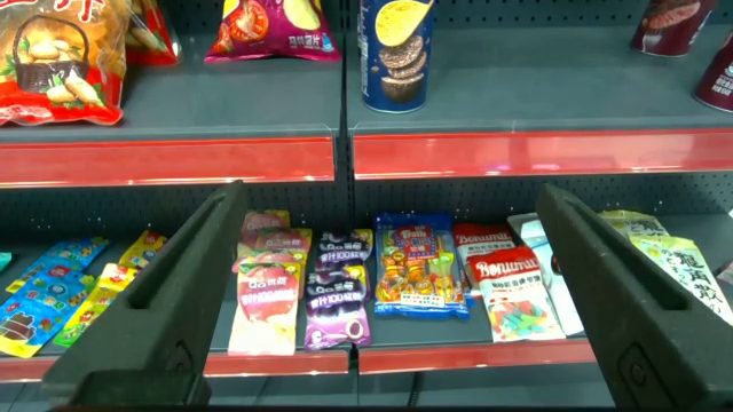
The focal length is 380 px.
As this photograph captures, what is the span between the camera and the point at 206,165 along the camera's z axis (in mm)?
338

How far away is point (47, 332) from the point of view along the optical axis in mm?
635

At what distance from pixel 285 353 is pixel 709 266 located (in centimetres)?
84.3

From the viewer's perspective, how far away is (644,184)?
808 mm

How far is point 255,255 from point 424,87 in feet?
1.619

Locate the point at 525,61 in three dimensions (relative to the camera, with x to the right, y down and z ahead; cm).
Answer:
(19.4, -19.0, 45.7)

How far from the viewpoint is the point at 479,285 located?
0.674 meters

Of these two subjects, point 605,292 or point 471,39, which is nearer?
point 605,292

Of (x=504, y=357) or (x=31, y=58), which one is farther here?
(x=504, y=357)

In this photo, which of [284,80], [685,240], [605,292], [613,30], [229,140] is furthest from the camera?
[685,240]

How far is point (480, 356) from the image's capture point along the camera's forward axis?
0.630m

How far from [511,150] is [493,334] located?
1.320ft

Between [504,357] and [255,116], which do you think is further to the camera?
[504,357]

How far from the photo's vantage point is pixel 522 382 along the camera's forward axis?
97.9cm

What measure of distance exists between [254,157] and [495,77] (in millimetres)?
279

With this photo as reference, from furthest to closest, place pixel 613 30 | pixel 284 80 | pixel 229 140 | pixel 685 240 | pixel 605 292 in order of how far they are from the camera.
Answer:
pixel 685 240 → pixel 613 30 → pixel 284 80 → pixel 229 140 → pixel 605 292

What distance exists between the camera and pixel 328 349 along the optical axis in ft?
1.986

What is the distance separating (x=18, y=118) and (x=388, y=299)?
52.8 centimetres

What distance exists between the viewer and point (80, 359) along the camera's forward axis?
64 millimetres

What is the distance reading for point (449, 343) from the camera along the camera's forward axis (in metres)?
0.618

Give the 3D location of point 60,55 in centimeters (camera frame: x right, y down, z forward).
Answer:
(-29.0, -15.0, 34.6)

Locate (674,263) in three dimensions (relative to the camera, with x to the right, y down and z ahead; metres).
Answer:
(0.595, 0.095, 0.723)

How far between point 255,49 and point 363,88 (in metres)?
0.180
